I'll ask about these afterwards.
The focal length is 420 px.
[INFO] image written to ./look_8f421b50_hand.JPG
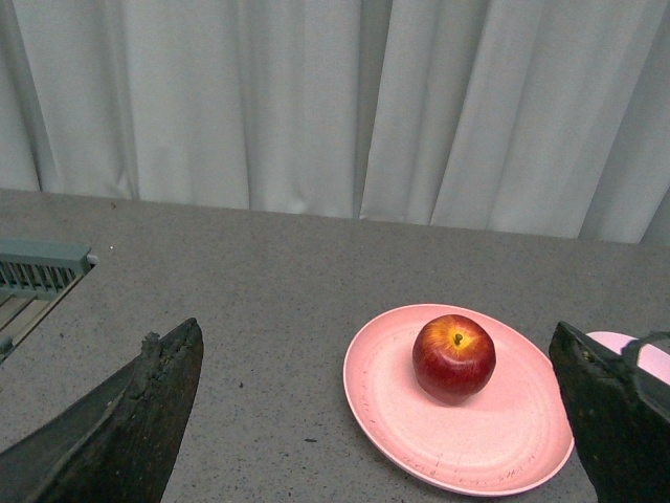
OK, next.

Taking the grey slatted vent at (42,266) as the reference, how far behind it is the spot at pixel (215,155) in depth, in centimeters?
roughly 10.5cm

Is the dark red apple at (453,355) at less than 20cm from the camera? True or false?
false

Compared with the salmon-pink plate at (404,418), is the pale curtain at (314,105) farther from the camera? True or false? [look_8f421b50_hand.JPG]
true

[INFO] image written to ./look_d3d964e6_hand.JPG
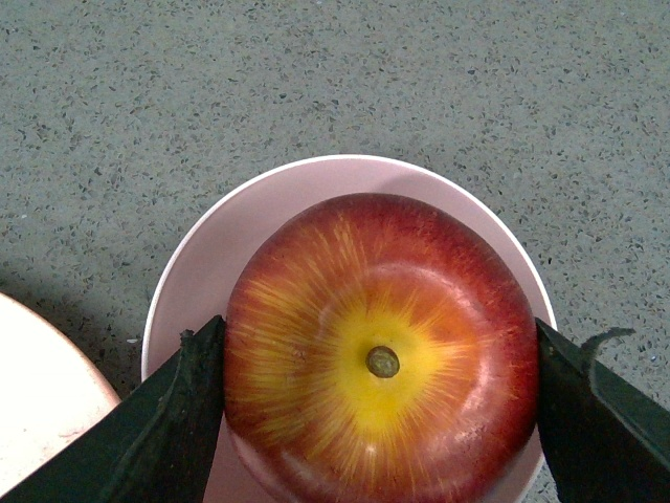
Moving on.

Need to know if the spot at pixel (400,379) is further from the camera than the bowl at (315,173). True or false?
false

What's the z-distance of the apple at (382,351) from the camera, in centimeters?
roughly 8.1cm

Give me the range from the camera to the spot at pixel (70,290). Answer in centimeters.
roughly 15.6cm

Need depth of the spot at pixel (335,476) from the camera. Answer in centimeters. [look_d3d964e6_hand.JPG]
roughly 7.6cm

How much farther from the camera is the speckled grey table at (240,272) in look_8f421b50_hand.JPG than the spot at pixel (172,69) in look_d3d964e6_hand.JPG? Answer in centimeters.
40.6cm

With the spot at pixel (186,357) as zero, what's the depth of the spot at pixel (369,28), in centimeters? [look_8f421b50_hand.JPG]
roughly 51.4cm

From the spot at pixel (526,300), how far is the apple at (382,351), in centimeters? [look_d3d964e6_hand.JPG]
roughly 3.5cm

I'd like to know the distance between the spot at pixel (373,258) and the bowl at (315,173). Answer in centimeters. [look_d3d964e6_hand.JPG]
roughly 5.7cm

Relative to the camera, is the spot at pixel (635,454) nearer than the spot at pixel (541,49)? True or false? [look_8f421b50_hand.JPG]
true

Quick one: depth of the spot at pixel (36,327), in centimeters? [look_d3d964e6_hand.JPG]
roughly 12.6cm

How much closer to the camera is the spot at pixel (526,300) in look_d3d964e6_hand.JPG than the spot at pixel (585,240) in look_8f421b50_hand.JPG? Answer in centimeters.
65.2cm

